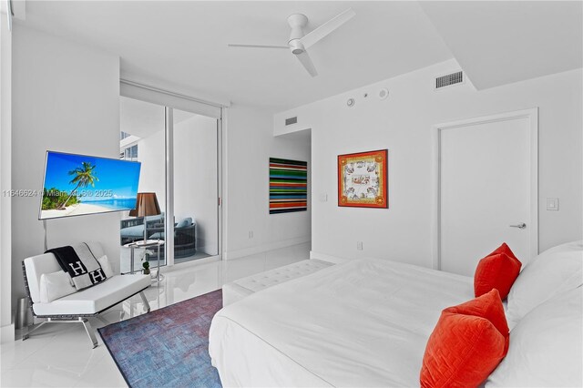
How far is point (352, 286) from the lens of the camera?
1967mm

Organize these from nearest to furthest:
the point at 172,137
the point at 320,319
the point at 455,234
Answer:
the point at 320,319
the point at 455,234
the point at 172,137

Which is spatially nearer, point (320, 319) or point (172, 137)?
point (320, 319)

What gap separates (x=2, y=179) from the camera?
2.26 m

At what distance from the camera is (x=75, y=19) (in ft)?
8.68

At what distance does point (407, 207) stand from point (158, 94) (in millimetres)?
3969

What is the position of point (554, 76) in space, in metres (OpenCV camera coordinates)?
(2.61, -1.17, 2.76)

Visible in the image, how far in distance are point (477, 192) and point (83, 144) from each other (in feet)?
15.0

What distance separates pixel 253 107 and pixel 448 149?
137 inches

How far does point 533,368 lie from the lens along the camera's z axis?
788 mm

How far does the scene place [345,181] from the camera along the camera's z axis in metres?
4.57

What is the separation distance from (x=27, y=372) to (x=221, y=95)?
159 inches

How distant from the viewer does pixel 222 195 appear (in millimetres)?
5051

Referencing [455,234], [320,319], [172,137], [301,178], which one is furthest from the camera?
[301,178]

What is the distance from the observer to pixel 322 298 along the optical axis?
1755 millimetres

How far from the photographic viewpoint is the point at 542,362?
772mm

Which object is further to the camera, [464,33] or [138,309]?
[138,309]

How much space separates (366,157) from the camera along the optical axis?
4293mm

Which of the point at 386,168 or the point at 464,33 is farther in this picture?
the point at 386,168

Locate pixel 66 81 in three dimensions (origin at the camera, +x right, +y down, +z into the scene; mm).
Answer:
(-2412, -1209, 2984)

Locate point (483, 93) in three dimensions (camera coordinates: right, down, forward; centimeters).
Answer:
(220, -116, 319)

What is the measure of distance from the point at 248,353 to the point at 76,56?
11.7 ft

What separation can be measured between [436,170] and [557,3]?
6.97 feet
